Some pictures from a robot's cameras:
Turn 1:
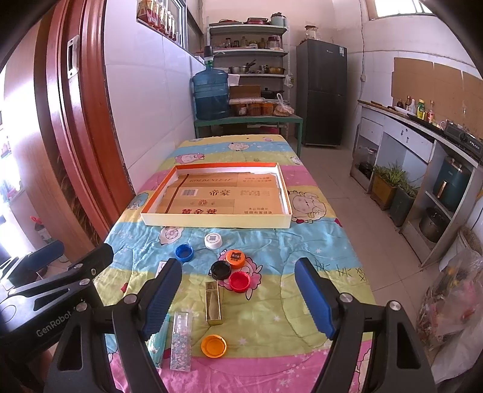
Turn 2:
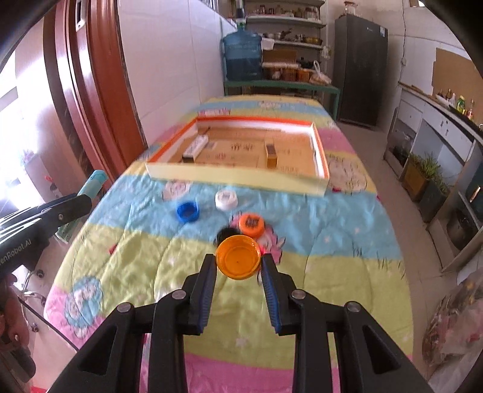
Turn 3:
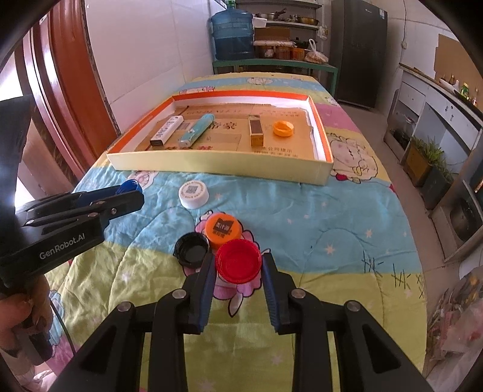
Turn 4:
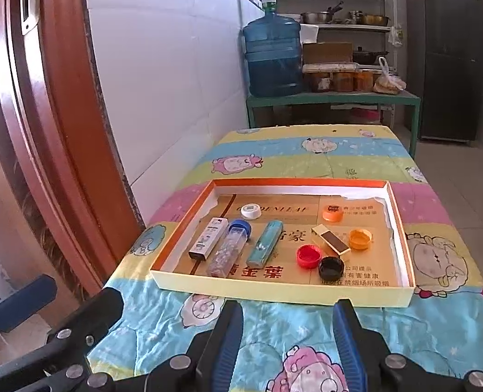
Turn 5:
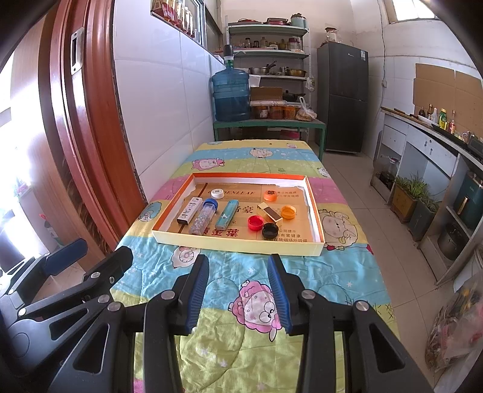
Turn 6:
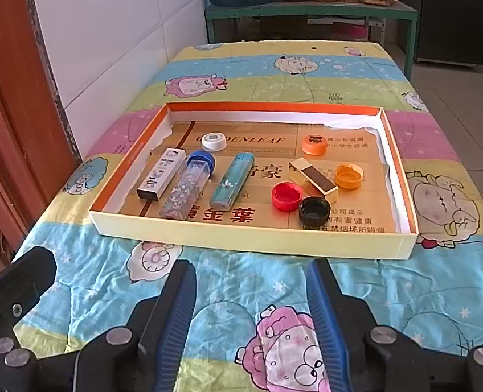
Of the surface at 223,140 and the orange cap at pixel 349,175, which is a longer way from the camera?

surface at 223,140

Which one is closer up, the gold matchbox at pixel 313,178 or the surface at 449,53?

gold matchbox at pixel 313,178

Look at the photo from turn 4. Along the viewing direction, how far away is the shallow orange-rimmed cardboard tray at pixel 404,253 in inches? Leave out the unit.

11.2

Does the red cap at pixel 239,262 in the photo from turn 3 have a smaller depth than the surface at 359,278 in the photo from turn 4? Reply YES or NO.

YES

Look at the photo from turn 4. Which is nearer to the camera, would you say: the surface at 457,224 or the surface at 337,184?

surface at 337,184

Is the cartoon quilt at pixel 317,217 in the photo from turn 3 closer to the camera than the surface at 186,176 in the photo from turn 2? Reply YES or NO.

YES

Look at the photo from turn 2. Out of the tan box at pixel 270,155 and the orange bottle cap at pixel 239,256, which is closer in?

orange bottle cap

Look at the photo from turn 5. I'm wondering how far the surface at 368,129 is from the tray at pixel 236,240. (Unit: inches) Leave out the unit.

103.6

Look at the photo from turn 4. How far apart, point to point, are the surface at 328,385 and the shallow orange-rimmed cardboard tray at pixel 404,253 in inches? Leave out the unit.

6.9

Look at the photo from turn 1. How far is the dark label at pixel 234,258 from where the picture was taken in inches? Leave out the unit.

10.9

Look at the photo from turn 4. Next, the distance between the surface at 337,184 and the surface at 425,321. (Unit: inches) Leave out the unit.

10.4

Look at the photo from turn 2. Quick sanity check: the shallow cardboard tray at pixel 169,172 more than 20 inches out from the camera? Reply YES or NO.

NO

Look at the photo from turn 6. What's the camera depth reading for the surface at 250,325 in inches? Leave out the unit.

9.9

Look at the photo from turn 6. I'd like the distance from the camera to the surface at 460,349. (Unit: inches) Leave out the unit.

8.2

